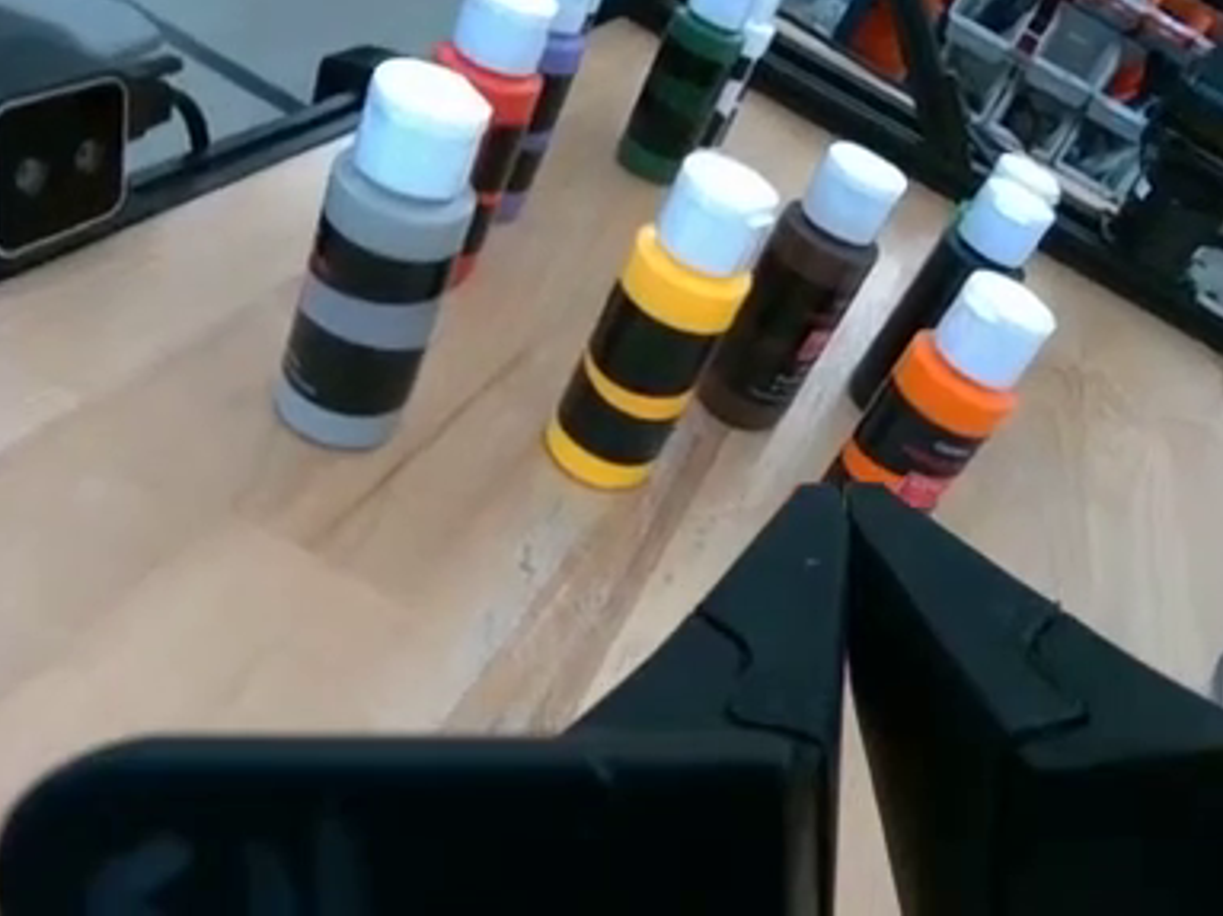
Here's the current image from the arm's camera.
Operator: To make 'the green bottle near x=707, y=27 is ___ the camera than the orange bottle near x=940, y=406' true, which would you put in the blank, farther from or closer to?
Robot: Farther from.
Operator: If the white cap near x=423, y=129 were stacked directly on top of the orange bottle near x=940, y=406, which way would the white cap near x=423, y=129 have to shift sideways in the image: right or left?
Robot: Right.
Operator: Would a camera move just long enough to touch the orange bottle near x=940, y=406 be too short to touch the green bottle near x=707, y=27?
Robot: Yes.
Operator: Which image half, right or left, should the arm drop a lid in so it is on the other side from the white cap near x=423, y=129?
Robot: Right.
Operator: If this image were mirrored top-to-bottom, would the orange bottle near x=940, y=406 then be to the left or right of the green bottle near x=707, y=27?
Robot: Right.
